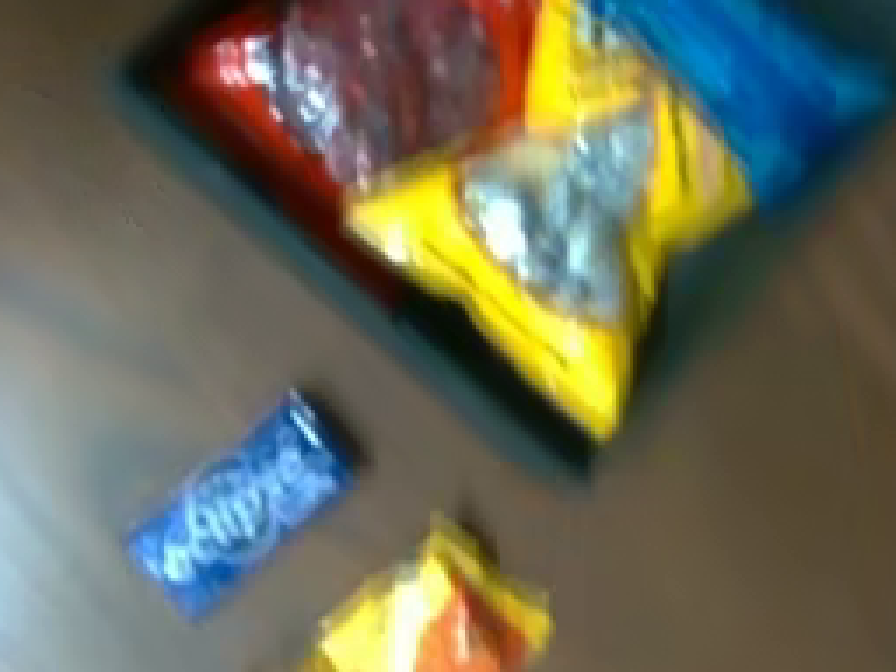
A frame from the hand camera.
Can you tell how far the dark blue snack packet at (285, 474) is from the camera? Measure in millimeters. Roughly 399 millimetres from the viewpoint.
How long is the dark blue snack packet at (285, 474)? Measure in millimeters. It comes to about 79 millimetres.
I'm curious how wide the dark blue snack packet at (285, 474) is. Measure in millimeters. Around 37 millimetres, I'd say.
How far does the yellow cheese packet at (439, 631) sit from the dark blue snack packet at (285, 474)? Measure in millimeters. They're about 77 millimetres apart.
